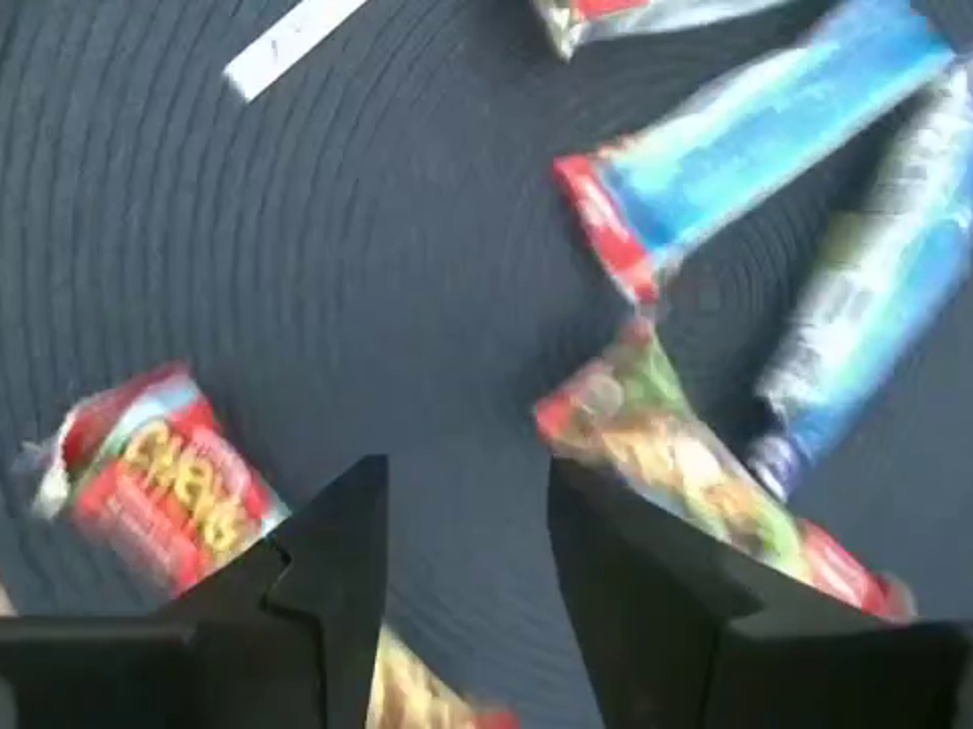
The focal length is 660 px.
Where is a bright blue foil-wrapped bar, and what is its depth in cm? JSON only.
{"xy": [896, 250], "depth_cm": 17.6}
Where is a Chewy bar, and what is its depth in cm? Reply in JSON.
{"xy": [153, 482], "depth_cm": 13.9}
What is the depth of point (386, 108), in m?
0.159
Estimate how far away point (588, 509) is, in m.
0.087
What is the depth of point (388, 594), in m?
0.166
